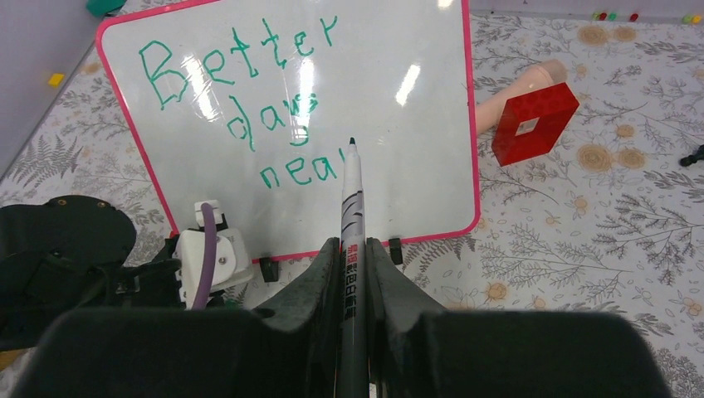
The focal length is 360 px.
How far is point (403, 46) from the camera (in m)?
0.326
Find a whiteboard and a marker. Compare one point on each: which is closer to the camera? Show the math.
Whiteboard: pixel (252, 79), depth ≈ 34.6 cm
Marker: pixel (353, 376), depth ≈ 9.3 cm
Depths: 9.3 < 34.6
Closer to the camera: marker
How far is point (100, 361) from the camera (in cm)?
3.1
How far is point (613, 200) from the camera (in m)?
0.413
